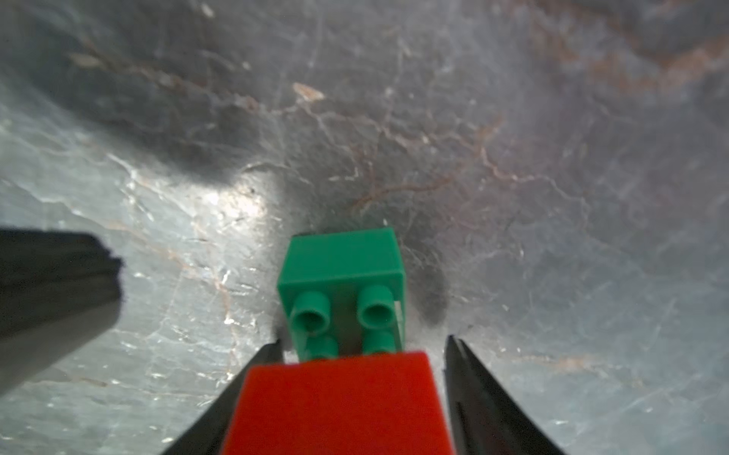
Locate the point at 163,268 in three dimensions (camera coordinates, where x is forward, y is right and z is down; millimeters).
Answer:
(81, -62, 14)

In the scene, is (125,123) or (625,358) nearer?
(125,123)

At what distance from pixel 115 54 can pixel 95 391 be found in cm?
13.2

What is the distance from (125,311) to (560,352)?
17.3 centimetres

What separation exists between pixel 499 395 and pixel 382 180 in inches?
2.48

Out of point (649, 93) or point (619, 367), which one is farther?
point (619, 367)

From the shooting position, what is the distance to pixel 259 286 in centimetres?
8.6

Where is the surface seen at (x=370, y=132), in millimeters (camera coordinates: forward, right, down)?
(64, 3, -21)

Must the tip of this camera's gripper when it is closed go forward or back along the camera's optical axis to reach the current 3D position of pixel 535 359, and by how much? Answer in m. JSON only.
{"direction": "forward", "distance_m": 0.019}

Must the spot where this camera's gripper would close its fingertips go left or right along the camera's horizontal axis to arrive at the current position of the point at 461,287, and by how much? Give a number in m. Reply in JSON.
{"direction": "right", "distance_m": 0.031}

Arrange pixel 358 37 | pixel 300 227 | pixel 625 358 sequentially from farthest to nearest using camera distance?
pixel 625 358, pixel 300 227, pixel 358 37

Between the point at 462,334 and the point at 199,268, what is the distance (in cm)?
10.0

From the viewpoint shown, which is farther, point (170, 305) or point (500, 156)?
point (170, 305)

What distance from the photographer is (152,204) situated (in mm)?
71

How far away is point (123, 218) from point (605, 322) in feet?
0.572

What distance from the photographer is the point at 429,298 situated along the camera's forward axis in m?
0.093

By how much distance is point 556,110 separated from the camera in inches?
2.51

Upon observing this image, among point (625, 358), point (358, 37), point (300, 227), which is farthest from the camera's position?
point (625, 358)

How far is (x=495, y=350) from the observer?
0.109 metres

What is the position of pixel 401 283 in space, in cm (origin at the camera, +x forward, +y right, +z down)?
(6.6, 1.1, 1.5)

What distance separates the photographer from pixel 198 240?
0.077 meters

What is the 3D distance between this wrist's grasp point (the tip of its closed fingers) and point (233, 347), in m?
0.055

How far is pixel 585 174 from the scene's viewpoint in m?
0.072

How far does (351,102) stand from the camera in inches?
2.39

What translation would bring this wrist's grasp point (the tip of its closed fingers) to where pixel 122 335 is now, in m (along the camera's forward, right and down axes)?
(0.000, -0.093, -0.011)

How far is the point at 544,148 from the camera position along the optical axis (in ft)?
0.223

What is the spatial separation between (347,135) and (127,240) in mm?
72
